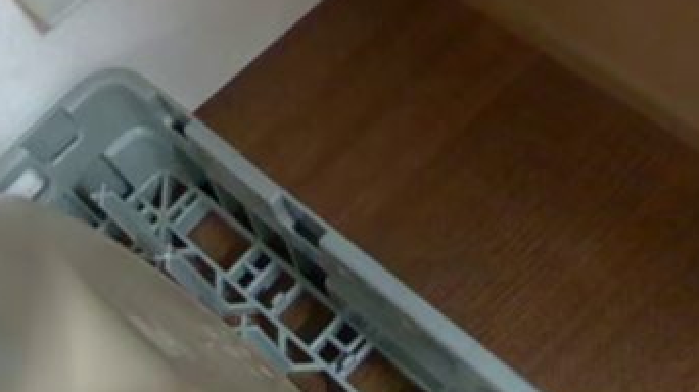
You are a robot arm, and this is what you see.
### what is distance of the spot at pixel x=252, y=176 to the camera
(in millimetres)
313 millimetres from the camera.

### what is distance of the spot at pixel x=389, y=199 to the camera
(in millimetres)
408 millimetres from the camera.

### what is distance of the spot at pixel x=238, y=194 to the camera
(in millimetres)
339 millimetres from the camera.

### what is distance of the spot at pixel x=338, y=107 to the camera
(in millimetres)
443 millimetres from the camera.

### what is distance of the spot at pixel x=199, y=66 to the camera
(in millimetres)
440 millimetres from the camera.

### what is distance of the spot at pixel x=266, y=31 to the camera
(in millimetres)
467 millimetres from the camera.

